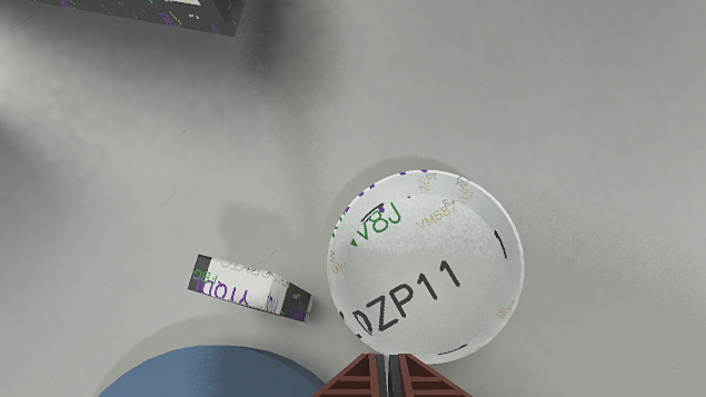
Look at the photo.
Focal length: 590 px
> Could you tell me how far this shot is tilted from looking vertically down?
17°.
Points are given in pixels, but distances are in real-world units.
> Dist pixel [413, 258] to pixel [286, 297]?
5.7 cm.
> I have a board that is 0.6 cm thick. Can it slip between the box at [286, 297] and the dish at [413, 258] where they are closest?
Yes.
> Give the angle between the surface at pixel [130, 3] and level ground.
90°.
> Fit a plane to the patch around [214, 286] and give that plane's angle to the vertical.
89°.
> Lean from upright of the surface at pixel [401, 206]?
90°.
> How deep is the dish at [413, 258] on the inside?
2.0 cm.
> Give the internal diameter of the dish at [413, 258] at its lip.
6.6 cm.
